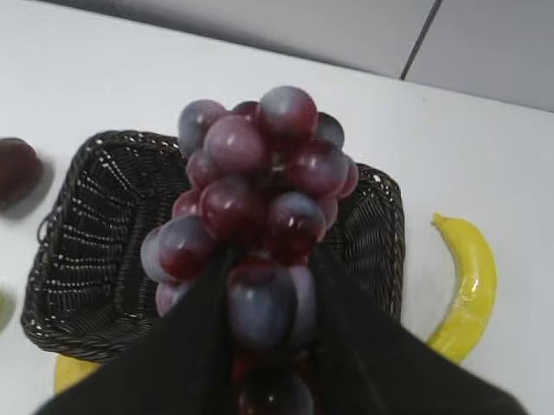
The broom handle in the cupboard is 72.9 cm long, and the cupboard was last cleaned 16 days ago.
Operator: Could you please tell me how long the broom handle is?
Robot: The broom handle is 72.9 cm long.
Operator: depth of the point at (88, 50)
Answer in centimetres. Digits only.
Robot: 52.2
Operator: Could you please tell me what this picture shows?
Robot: A bunch of dark red grapes is in front of a black woven basket on a white surface, with a yellow banana to the right and a dark reddish round fruit at the left edge.
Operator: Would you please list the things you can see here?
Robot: Grapes, black basket, banana, dark reddish round fruit, white surface
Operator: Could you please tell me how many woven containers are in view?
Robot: There is one woven container.
